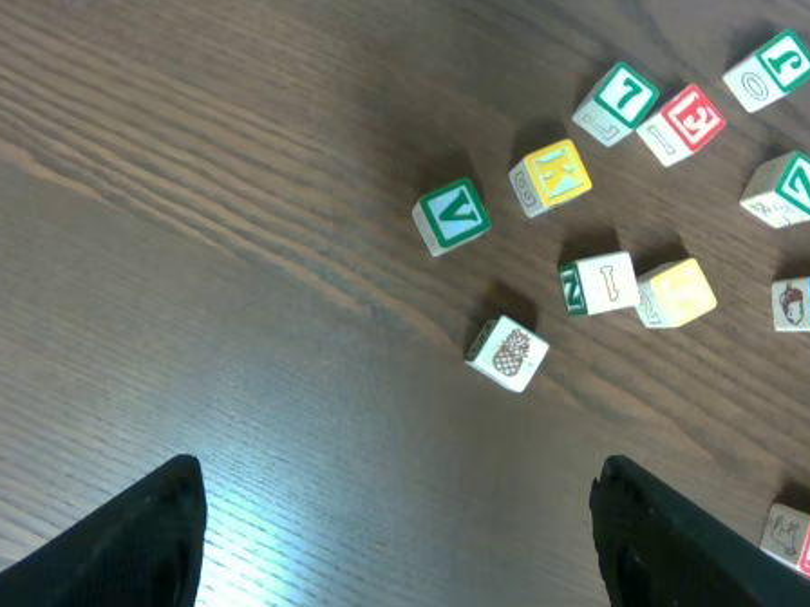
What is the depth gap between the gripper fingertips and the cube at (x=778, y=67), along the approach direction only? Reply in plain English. 0.285 m forward.
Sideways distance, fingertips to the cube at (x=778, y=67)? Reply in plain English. 0.220 m to the right.
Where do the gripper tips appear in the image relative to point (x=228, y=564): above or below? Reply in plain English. In the image, the gripper tips are above point (x=228, y=564).
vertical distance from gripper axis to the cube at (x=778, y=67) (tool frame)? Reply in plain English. Roughly 0.036 m up.
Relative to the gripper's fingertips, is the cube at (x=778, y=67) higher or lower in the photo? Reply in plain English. The cube at (x=778, y=67) is higher in the photo.
